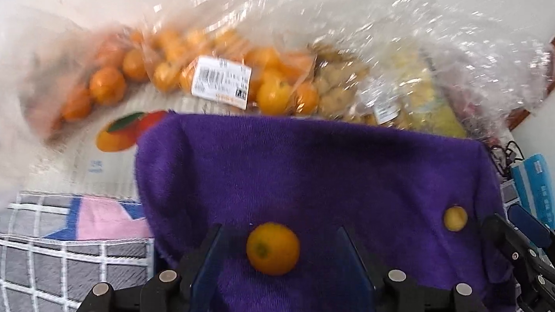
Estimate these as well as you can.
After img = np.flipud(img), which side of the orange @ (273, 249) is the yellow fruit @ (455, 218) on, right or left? Right.
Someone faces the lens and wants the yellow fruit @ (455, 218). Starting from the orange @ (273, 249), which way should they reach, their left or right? Left.
